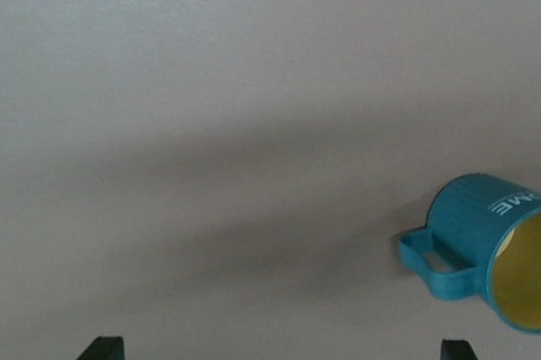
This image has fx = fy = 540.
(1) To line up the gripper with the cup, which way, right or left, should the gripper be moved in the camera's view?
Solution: right
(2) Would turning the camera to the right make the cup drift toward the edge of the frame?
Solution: no
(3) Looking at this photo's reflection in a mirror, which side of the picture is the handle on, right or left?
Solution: left
